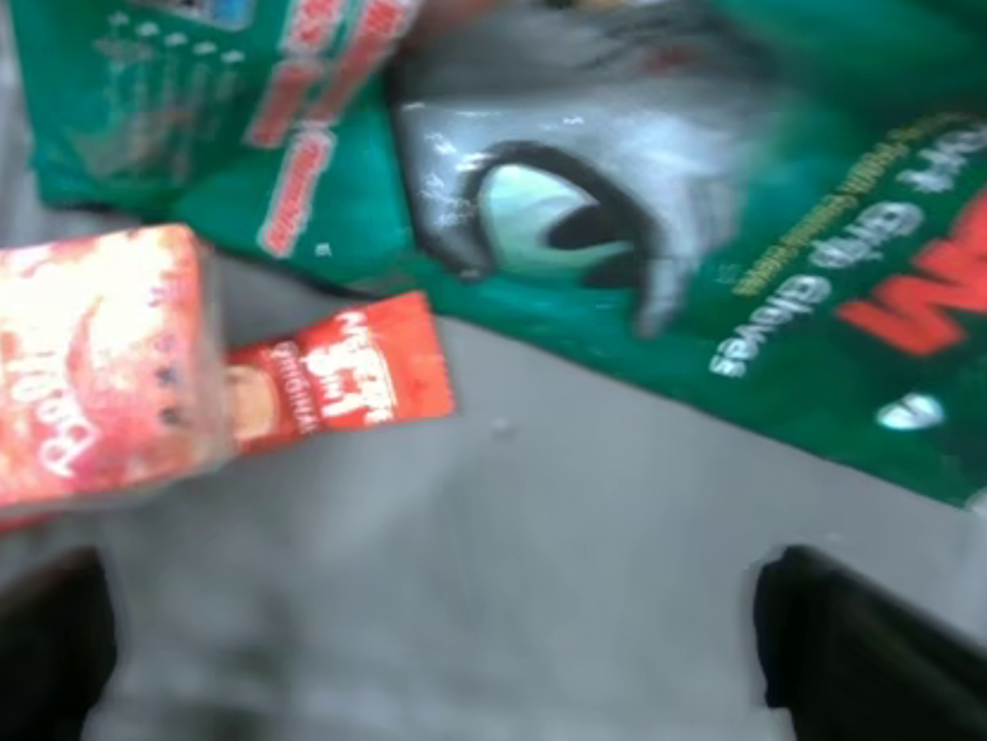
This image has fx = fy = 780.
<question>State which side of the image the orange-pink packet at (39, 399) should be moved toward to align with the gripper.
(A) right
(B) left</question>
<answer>A</answer>
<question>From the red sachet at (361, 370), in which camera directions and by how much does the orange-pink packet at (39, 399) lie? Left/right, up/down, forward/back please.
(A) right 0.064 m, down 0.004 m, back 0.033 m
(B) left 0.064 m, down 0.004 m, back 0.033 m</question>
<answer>B</answer>
